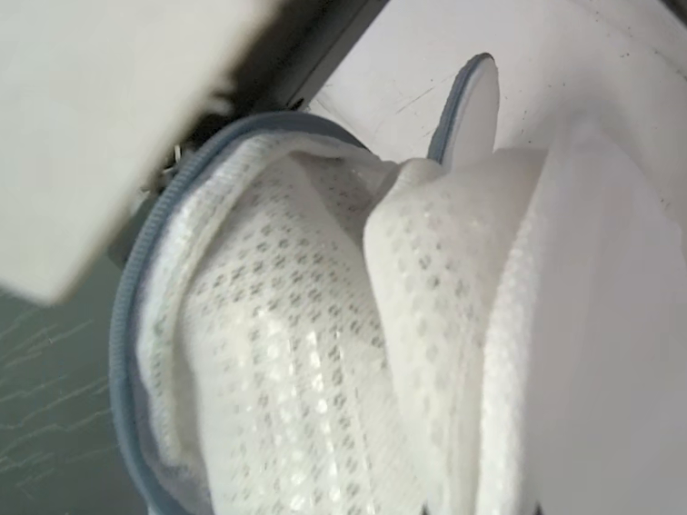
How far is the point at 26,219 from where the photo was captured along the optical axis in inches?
2.14

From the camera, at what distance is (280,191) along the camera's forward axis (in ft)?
0.394

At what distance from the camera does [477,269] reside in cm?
9.0

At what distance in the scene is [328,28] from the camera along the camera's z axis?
154mm

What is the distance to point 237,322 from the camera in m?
0.115

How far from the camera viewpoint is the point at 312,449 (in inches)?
4.33

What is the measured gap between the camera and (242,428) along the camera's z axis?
115 mm

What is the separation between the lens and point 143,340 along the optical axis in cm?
12.3

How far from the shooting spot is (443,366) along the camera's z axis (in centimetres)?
8.4
